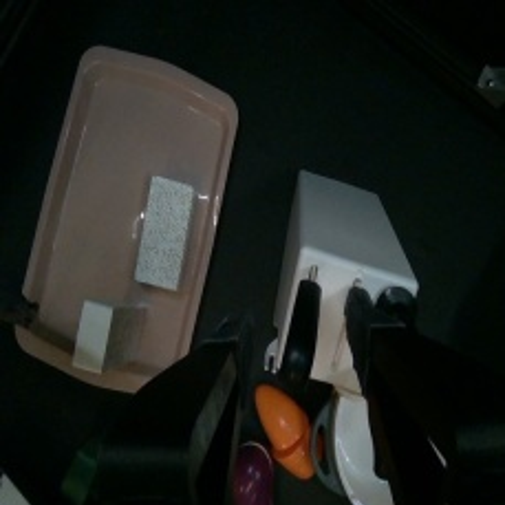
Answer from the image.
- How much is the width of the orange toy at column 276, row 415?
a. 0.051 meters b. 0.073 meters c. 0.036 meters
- c.
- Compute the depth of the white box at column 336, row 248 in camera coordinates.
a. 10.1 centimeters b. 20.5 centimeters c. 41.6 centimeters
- b.
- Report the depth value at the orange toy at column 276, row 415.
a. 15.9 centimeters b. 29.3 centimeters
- b.
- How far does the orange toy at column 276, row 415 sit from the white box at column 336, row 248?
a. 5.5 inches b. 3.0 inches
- a.
